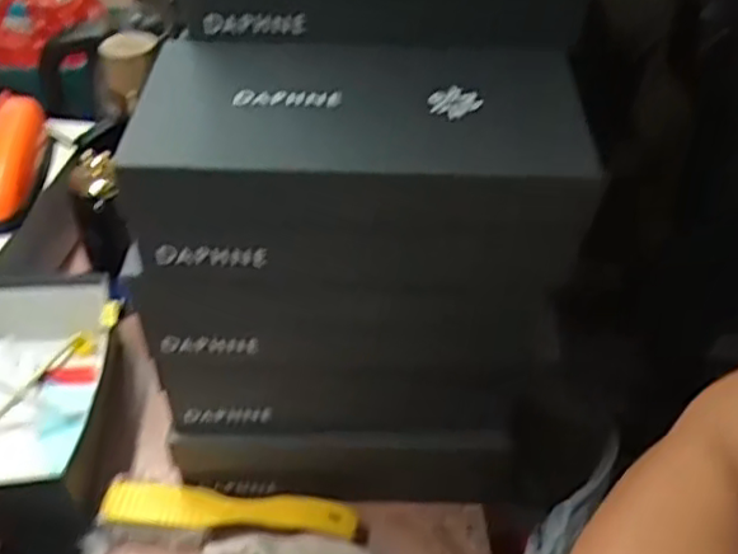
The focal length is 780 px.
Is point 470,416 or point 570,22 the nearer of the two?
point 470,416

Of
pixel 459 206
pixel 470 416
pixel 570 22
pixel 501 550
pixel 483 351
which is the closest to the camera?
pixel 459 206

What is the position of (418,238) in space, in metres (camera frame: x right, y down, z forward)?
(0.031, -0.025, 0.498)

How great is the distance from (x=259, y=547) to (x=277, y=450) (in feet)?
0.28

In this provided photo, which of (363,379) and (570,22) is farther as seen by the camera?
(570,22)

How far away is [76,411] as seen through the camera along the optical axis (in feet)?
2.56

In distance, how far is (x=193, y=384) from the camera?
629 millimetres

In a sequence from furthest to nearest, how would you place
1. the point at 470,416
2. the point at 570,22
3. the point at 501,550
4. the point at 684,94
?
the point at 684,94 → the point at 501,550 → the point at 570,22 → the point at 470,416

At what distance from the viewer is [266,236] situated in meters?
0.51

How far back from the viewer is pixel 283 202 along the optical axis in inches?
19.00

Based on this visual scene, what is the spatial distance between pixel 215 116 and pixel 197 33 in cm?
8.9

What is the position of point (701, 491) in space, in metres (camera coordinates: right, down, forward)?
(0.157, 0.101, 0.375)

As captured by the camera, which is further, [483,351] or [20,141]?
[20,141]

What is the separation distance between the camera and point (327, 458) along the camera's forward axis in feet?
2.31

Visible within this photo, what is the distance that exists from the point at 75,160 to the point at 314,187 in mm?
512

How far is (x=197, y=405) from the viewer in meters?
0.66

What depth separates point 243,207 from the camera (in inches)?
19.22

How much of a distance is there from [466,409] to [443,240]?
20.9 cm

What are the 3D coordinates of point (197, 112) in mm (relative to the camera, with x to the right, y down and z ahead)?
(-116, -112, 526)

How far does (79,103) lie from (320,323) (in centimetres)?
65.4

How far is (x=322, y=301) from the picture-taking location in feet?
1.81

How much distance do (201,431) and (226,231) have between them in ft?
0.80

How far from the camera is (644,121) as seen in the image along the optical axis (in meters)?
1.20
